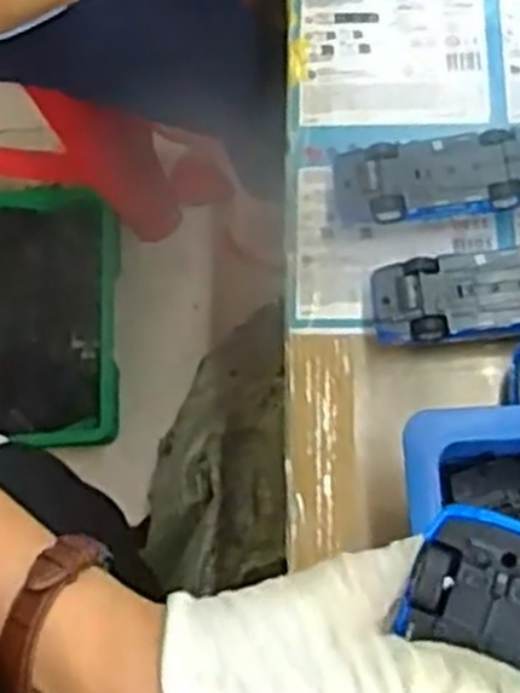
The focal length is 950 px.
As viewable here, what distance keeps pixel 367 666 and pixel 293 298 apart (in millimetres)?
356

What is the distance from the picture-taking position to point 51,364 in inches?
51.97

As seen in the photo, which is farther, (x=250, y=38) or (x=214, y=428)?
(x=214, y=428)

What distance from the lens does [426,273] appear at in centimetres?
57.8

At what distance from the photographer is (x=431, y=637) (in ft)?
0.988

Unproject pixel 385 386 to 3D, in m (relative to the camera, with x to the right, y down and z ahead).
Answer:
(0.080, 0.025, 0.611)

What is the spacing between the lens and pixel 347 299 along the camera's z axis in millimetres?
619

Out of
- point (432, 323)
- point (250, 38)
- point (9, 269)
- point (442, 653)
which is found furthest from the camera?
point (9, 269)

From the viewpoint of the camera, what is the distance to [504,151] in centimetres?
58.3

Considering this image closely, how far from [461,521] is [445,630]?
0.033 m

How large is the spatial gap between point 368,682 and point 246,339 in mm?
901

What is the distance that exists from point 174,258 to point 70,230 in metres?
0.150

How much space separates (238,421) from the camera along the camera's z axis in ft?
3.512

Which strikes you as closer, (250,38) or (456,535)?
(456,535)

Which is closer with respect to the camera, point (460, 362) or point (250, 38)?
point (460, 362)

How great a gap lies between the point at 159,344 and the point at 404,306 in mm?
822

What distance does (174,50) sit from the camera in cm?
90.5

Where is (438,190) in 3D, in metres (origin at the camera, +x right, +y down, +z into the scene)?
(0.112, -0.098, 0.587)

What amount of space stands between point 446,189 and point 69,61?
484 mm

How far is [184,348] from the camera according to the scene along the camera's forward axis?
4.468ft

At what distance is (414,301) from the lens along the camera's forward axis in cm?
57.7

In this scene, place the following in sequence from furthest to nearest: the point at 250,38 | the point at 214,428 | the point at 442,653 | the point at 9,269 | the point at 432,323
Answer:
the point at 9,269, the point at 214,428, the point at 250,38, the point at 432,323, the point at 442,653

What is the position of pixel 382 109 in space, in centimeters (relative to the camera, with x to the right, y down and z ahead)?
(8.6, -16.5, 64.6)
